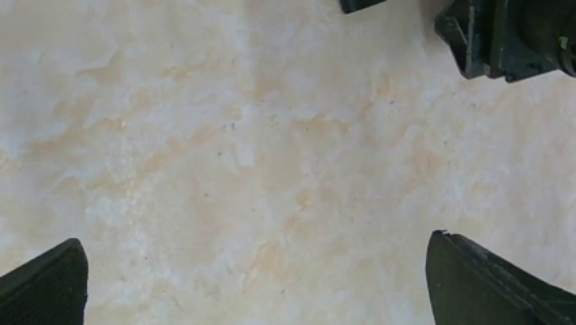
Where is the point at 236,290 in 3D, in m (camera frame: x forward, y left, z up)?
(0.359, 0.032, -0.080)

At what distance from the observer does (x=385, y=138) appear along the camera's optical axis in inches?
17.32

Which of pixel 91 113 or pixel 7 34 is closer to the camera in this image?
pixel 7 34

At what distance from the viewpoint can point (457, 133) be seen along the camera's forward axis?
1.630 ft

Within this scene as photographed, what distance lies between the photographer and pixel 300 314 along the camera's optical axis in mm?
392

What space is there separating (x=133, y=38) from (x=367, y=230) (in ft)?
0.725

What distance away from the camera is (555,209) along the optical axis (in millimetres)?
606

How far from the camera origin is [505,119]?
1.778ft

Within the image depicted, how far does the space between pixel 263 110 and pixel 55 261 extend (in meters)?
0.251

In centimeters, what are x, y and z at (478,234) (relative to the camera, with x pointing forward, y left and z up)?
(52.1, -17.0, -6.5)

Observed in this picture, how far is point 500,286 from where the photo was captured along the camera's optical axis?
4.54 inches

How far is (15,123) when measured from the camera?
27.4 centimetres

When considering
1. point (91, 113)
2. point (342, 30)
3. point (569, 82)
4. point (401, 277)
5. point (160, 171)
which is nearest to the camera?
point (91, 113)

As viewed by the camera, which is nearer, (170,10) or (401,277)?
(170,10)

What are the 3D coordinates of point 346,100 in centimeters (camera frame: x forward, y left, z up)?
(41.3, -4.1, 4.3)

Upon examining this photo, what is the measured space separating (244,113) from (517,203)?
32.7cm

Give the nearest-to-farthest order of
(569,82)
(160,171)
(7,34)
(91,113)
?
(7,34) < (91,113) < (160,171) < (569,82)

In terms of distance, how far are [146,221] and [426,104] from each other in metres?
0.254

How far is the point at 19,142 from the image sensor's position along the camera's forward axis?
27.5 cm

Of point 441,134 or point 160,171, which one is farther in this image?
point 441,134

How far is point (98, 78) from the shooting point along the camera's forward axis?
0.299 metres

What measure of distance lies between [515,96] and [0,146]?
1.484 ft

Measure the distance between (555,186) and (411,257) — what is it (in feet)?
0.757
